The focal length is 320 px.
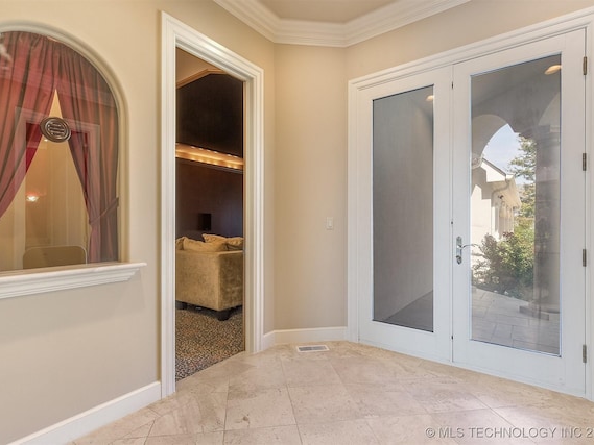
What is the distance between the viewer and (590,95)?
7.14 feet

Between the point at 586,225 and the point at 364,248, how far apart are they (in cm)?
157

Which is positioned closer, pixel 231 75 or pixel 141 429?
pixel 141 429

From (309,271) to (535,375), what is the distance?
1866 mm

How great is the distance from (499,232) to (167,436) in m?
2.62

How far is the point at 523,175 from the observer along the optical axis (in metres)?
2.44

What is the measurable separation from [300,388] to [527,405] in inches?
56.7

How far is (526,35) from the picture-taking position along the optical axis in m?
2.37

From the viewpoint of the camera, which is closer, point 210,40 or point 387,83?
point 210,40

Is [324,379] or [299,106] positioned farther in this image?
[299,106]

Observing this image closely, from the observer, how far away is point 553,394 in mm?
2259

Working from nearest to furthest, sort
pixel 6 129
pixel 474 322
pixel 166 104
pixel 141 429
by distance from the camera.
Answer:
1. pixel 6 129
2. pixel 141 429
3. pixel 166 104
4. pixel 474 322

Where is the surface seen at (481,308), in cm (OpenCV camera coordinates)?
(144, 68, 261)

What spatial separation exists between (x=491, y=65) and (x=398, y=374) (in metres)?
2.45

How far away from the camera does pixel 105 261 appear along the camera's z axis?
192cm

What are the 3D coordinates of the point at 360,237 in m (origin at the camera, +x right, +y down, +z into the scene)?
(0.61, 0.14, 3.16)

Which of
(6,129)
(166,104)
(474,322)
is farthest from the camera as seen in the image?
(474,322)

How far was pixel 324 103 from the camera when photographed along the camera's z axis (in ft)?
10.5

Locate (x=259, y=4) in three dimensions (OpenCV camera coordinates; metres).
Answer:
(-0.33, -1.88, 2.78)

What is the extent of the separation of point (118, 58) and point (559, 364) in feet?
11.4

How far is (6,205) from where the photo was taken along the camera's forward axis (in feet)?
5.01

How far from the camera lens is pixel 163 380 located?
212 centimetres

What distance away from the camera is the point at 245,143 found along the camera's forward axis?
2.96 m
